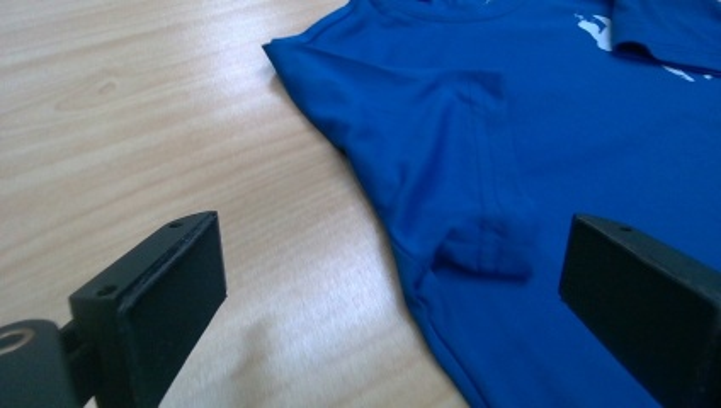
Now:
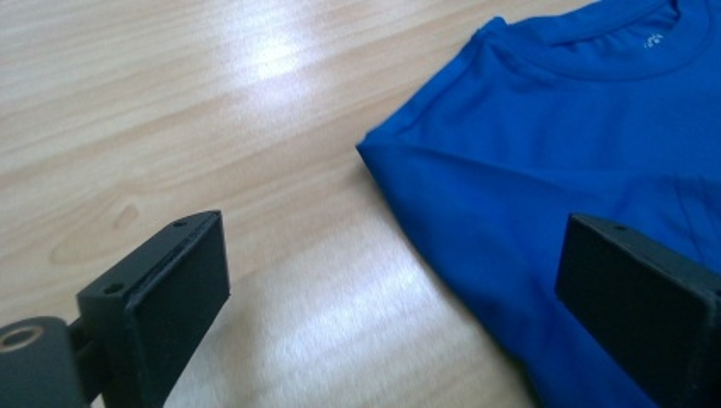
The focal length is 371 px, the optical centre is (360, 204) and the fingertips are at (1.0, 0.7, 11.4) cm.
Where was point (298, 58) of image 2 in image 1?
[237, 3]
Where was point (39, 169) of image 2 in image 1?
[45, 60]
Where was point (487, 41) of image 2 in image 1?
out of view
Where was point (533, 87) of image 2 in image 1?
[395, 24]
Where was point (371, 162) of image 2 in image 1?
[273, 55]
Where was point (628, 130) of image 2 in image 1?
[452, 50]
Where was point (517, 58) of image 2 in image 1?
[385, 5]
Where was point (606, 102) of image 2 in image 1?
[442, 35]
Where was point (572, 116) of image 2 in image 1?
[418, 41]
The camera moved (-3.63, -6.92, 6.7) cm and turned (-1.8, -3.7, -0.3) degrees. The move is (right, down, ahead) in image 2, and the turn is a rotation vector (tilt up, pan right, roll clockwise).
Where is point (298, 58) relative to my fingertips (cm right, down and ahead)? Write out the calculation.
In image 1: (237, 3)
Lens distortion: small
Corrected for the turn = (237, 3) rotated by (1.8, 3.7, 0.3) degrees = (262, -9)
Parallax in y = -9 − 58 = -67 px
Pixels from centre = -9 − 204 = -213 px
Depth = (focal length × move down − pixels from centre × move ahead) / parallax = (371 × (-6.92) − (-213) × 6.7) / (-67) = (-2567.32 − (-1427.1)) / (-67) = -1140.22 / (-67) = 17.0 cm
Right of the camera = (x − centre x) × depth / focal length = (298 − 360) × 17.0 / 371 = -2.8 cm
Down from the camera = (y − centre y) × depth / focal length = (58 − 204) × 17.0 / 371 = -6.7 cm
Offset = (right, down, depth) − fingertips = (-2.8, -6.7, 17.0) − (1.0, 0.7, 11.4) = (-3.8, -7.4, 5.6) cm
Between the fingers? no
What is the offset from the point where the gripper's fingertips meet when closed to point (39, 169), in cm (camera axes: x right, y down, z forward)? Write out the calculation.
In image 1: (45, 60)
Lens distortion: small
Corrected for the turn = (45, 60) rotated by (1.8, 3.7, 0.3) degrees = (81, 53)
Parallax in y = 53 − 169 = -116 px
Pixels from centre = 53 − 204 = -151 px
Depth = (focal length × move down − pixels from centre × move ahead) / parallax = (371 × (-6.92) − (-151) × 6.7) / (-116) = (-2567.32 − (-1011.7)) / (-116) = -1555.62 / (-116) = 13.4 cm
Right of the camera = (x − centre x) × depth / focal length = (39 − 360) × 13.4 / 371 = -11.6 cm
Down from the camera = (y − centre y) × depth / focal length = (169 − 204) × 13.4 / 371 = -1.3 cm
Offset = (right, down, depth) − fingertips = (-11.6, -1.3, 13.4) − (1.0, 0.7, 11.4) = (-12.6, -2.0, 2.0) cm
Between the fingers? no
